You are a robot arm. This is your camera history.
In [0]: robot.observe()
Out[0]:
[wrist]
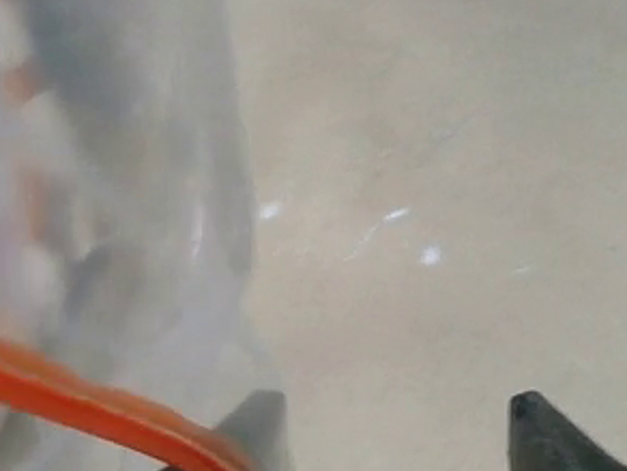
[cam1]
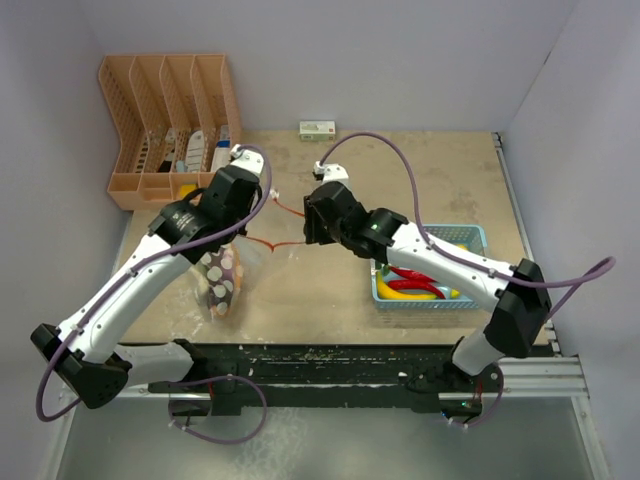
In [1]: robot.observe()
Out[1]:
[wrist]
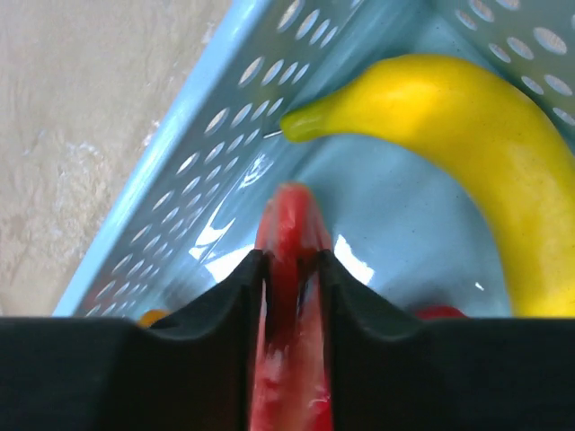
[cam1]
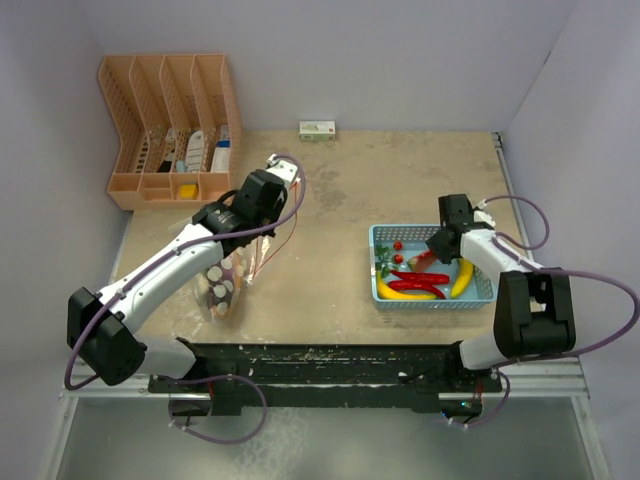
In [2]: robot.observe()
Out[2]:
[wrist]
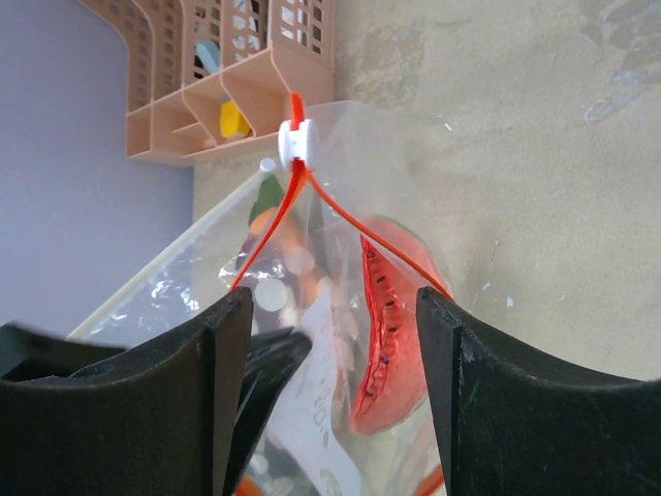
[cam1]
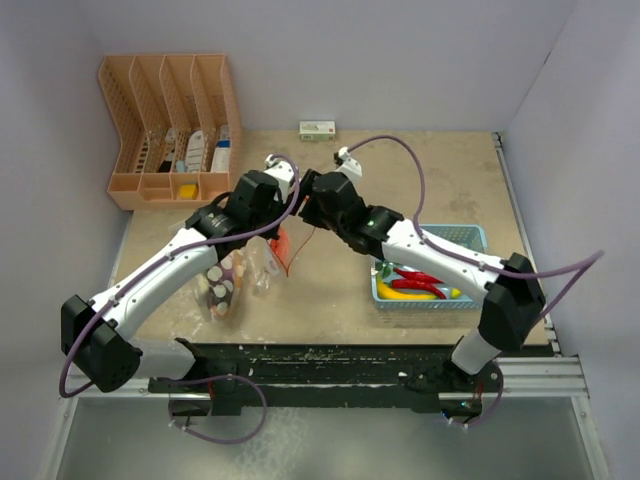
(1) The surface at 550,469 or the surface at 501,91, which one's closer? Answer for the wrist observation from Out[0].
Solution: The surface at 550,469 sits closer.
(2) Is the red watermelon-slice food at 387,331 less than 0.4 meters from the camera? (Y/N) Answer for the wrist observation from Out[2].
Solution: Y
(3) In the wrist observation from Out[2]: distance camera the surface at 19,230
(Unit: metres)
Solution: Around 0.501 meters.
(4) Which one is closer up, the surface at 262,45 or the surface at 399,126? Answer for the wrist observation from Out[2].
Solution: The surface at 399,126, it seems.
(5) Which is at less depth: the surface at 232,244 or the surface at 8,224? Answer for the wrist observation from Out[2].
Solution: The surface at 232,244, it seems.
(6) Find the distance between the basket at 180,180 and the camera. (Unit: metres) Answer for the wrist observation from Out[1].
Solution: 0.099 meters, roughly.
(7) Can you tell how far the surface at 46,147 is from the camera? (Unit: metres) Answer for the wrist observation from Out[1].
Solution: Around 0.187 meters.
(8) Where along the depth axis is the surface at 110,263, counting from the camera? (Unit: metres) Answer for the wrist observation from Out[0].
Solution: About 0.373 meters.
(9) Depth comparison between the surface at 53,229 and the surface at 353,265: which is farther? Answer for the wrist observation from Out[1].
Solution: The more distant is the surface at 53,229.
